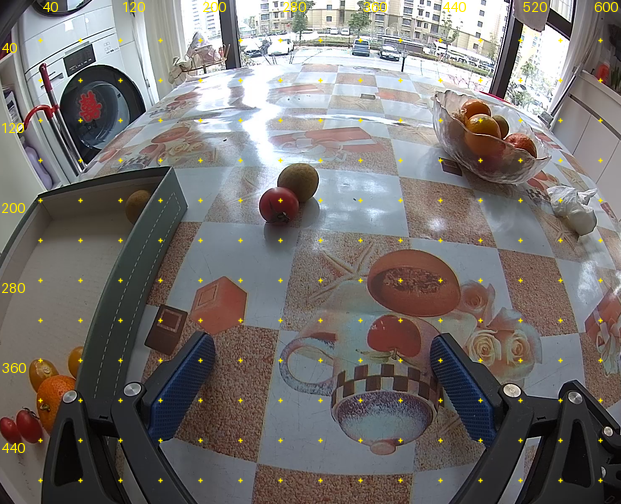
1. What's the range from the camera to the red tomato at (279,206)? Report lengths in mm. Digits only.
143
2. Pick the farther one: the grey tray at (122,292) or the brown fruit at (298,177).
brown fruit
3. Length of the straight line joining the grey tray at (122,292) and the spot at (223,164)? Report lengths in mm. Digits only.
140
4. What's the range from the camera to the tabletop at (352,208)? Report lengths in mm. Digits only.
164
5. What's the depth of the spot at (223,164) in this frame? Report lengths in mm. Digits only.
203
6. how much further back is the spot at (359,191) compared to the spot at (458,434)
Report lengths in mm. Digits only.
95
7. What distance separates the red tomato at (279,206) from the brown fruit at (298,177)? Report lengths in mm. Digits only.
26
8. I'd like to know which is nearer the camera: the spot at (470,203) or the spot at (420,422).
spot at (420,422)
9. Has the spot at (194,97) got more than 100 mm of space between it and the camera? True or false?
True.
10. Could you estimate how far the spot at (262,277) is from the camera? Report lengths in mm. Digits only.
135
